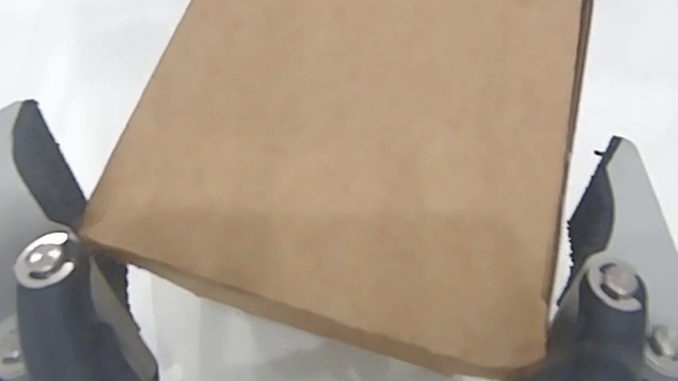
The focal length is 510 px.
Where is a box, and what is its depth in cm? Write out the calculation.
Position in the image: (355, 144)
Opposite edges: (145, 90), (567, 160)
Apparent size = sqrt((567 - 145)^2 + (160 - 90)^2) = 428 px
Real size ≈ 8.3 cm
Distance = focal length * real size / apparent size = 510 * 8.3 / 428 = 9.9 cm
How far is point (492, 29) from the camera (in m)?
0.11
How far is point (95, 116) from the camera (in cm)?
18.8
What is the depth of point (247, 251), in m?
0.09
